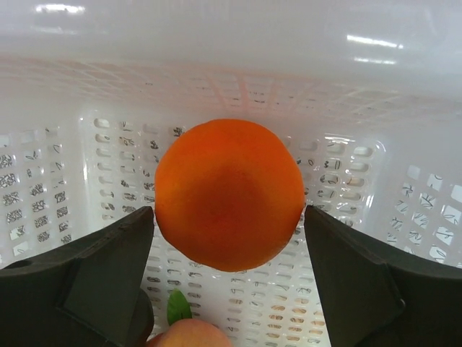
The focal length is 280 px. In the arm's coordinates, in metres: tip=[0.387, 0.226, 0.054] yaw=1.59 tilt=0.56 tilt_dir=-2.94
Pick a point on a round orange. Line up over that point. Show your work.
Round orange: at (230, 194)
Going straight down, the gripper lands at: (228, 213)
Gap right in the image ≈ 0.003 m
Gap up in the image ≈ 0.018 m
Image right, in the arm's axes = (cos(yaw), sin(yaw)) = (cos(1.59), sin(1.59)) = (-0.019, 1.000)
Image up, in the arm's axes = (-sin(yaw), cos(yaw)) = (-1.000, -0.019)
Move = gap right × image right + gap up × image up = 0.003 × (-0.019, 1.000) + 0.018 × (-1.000, -0.019) = (-0.018, 0.003) m
Target = tip + move = (0.387, 0.226) + (-0.018, 0.003) = (0.369, 0.229) m
Distance to move = √((-0.018)² + 0.003²) = 0.018 m
Lined up before the move (within 0.02 m)? 0.018 < 0.02, so yes
